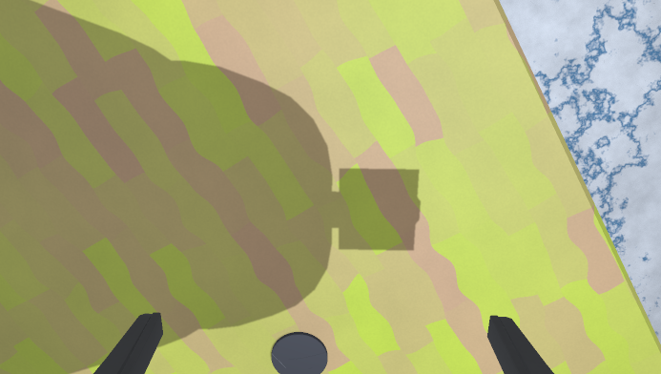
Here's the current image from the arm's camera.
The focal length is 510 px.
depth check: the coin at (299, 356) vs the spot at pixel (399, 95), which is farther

the coin at (299, 356)

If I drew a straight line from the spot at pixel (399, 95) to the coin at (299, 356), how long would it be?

11.5cm

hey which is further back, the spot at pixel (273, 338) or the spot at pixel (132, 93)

the spot at pixel (273, 338)

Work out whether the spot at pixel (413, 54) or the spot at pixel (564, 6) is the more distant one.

the spot at pixel (564, 6)

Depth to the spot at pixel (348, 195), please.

19.2cm

